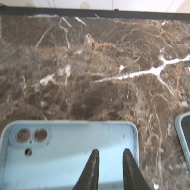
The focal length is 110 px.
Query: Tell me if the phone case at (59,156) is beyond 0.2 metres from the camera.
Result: no
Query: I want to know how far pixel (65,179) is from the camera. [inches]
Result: around 4.9 inches
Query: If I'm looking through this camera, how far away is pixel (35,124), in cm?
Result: around 13.5 centimetres
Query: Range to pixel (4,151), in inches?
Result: around 5.0 inches
